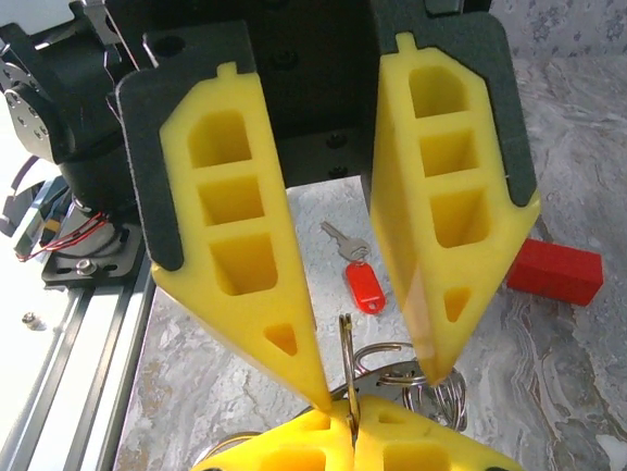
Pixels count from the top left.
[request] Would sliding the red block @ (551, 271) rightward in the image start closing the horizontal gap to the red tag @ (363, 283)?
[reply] No
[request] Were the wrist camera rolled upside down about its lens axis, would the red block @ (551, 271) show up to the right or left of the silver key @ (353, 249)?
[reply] Left
